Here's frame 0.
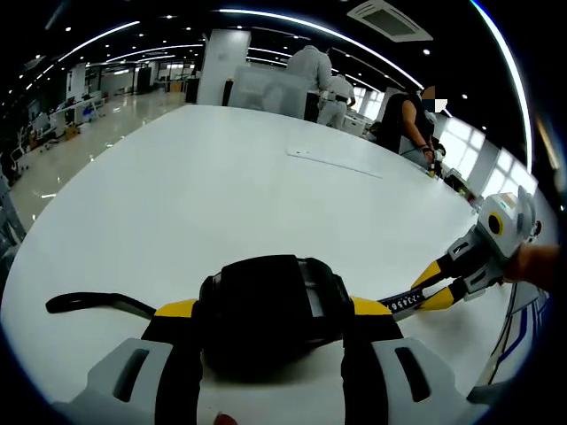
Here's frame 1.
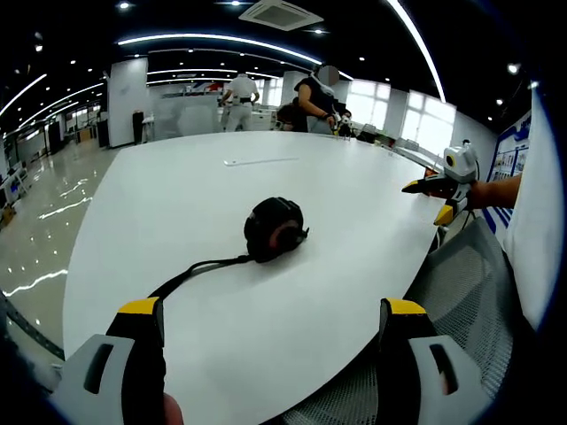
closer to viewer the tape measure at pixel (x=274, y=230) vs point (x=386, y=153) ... The tape measure at pixel (x=274, y=230)
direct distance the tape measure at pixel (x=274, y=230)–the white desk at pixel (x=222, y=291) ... 106 mm
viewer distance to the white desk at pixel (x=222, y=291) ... 218 mm
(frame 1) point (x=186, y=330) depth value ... 163 mm
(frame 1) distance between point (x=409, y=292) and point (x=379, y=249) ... 109 mm
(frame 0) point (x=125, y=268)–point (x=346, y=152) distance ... 692 mm
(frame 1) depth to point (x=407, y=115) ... 4029 mm
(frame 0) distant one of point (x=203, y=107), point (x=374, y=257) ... Point (x=203, y=107)
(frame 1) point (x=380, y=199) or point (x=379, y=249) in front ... Point (x=379, y=249)
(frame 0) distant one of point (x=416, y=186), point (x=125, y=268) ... Point (x=416, y=186)
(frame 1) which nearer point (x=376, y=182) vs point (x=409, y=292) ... Point (x=409, y=292)
